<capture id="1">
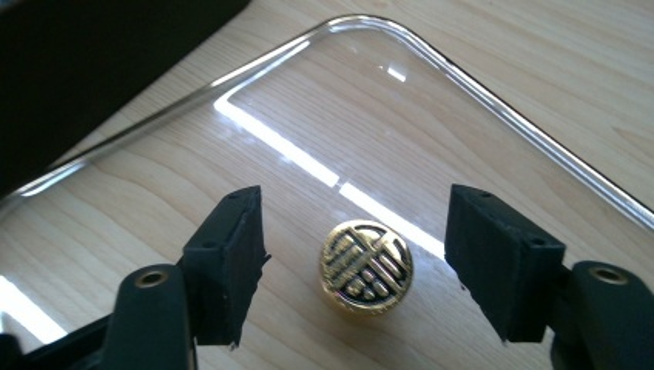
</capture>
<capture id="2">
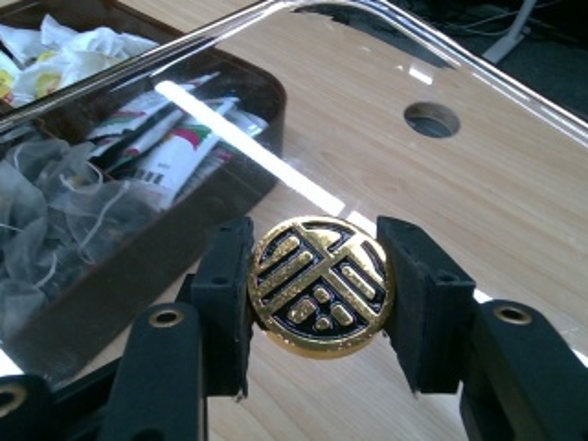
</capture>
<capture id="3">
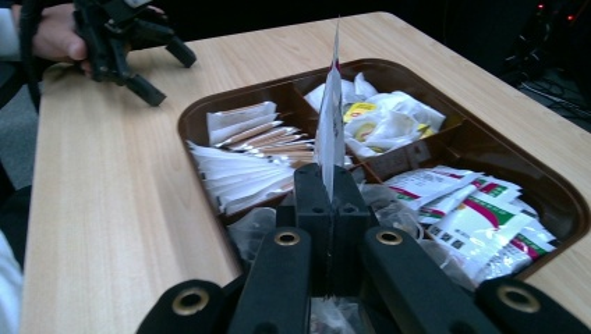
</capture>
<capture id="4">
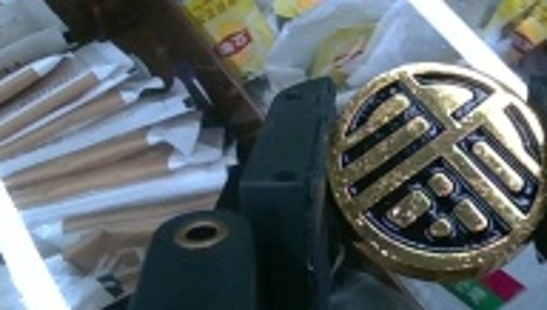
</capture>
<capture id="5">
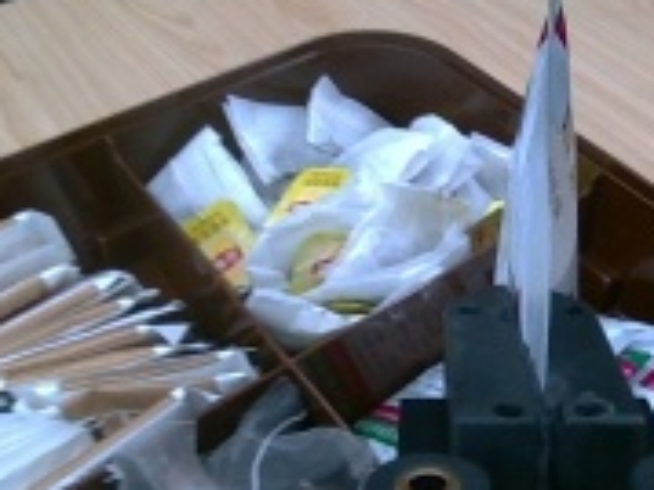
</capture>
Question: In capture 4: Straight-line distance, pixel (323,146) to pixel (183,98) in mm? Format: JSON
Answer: {"estimate_mm": 110}

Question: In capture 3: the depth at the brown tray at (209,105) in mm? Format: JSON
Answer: {"estimate_mm": 283}

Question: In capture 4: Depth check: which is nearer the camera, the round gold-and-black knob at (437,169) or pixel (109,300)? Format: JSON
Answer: {"estimate": "round gold-and-black knob at (437,169)"}

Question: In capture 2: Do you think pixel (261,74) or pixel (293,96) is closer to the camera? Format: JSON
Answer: {"estimate": "pixel (261,74)"}

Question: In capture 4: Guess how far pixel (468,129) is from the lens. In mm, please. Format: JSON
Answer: {"estimate_mm": 90}

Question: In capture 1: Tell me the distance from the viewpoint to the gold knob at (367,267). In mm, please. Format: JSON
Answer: {"estimate_mm": 118}

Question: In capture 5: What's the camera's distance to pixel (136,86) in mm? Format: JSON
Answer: {"estimate_mm": 429}

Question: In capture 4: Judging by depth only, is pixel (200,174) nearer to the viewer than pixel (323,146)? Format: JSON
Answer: {"estimate": false}

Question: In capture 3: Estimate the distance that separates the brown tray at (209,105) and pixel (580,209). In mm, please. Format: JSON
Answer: {"estimate_mm": 308}

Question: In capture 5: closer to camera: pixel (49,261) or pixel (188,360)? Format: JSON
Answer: {"estimate": "pixel (188,360)"}

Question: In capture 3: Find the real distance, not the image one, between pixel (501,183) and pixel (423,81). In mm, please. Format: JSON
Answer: {"estimate_mm": 130}

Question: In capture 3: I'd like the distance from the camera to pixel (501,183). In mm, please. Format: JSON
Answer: {"estimate_mm": 259}

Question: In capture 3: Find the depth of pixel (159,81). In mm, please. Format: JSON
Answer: {"estimate_mm": 405}

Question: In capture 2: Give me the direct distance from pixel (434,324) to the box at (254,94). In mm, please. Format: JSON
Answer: {"estimate_mm": 248}

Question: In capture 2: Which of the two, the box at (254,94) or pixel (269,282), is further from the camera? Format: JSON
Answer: {"estimate": "box at (254,94)"}

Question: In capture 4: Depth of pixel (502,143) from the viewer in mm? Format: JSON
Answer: {"estimate_mm": 88}

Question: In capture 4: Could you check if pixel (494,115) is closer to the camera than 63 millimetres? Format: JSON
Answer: {"estimate": false}

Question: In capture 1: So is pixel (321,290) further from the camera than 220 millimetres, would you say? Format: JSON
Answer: {"estimate": false}

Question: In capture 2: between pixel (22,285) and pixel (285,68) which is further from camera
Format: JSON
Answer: {"estimate": "pixel (285,68)"}

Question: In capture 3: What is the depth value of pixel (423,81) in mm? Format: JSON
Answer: {"estimate_mm": 323}

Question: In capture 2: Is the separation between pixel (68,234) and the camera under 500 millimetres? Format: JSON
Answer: {"estimate": true}

